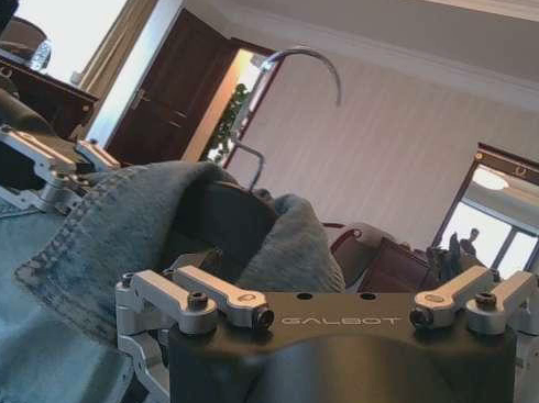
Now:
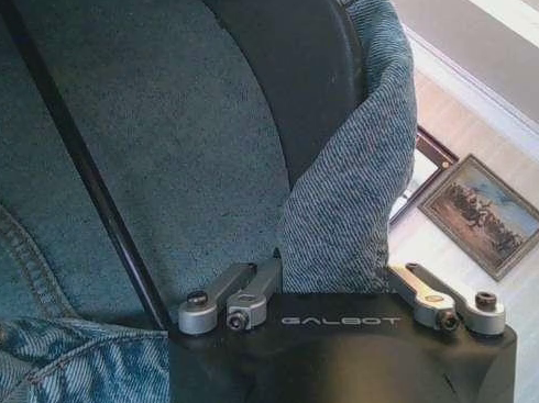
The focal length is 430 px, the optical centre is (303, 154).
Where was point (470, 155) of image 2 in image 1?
out of view
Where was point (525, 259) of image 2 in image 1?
out of view
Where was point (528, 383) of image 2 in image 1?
out of view
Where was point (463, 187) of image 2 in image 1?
out of view
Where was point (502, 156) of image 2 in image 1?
out of view
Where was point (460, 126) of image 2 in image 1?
out of view
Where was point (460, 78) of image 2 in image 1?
out of view
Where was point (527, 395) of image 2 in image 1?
out of view
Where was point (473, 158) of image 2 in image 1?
out of view
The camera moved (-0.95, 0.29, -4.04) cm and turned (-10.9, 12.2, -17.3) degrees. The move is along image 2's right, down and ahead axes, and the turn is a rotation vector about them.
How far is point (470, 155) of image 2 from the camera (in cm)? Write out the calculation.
Same point in image 1: out of view, so can't triangulate
Depth: about 345.1 cm
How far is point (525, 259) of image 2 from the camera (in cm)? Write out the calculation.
Same point in image 1: out of view, so can't triangulate
Depth: about 320.6 cm
